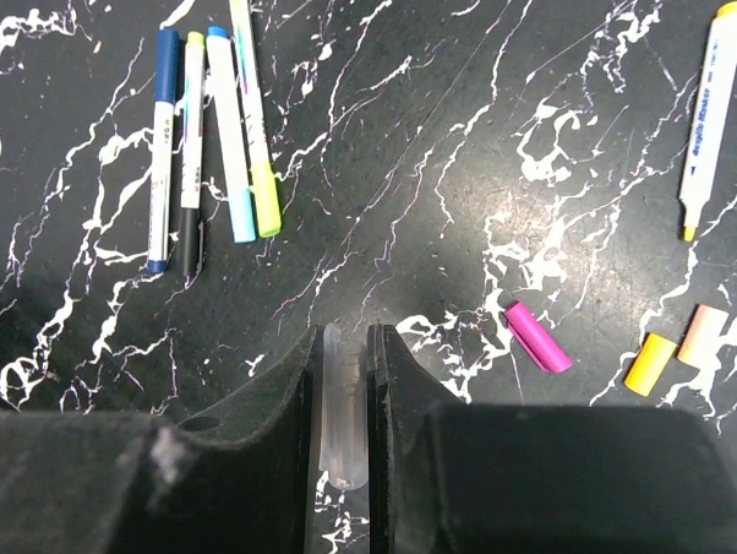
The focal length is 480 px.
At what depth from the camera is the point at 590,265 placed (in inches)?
9.79

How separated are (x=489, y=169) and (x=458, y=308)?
7.6 centimetres

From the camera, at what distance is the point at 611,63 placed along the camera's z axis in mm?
242

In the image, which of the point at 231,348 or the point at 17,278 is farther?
the point at 17,278

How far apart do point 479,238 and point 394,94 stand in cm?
9.1

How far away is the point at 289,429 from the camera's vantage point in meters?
0.068

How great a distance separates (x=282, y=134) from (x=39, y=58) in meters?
0.172

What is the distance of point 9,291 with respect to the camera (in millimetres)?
322

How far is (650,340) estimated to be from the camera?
242mm

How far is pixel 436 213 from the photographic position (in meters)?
0.263

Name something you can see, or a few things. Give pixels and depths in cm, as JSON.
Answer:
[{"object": "loose caps", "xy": [653, 364], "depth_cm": 23.9}, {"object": "whitish translucent plastic cylinder", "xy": [340, 409], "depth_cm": 13.0}]

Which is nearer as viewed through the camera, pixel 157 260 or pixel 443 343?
pixel 443 343

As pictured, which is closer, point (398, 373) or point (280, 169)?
point (398, 373)

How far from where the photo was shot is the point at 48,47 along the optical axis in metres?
0.306

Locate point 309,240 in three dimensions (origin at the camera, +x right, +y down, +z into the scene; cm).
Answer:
(-3.4, -2.1, 27.8)

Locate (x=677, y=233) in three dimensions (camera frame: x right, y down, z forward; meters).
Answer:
(0.157, -0.022, 0.240)

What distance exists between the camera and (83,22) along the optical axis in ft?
0.983
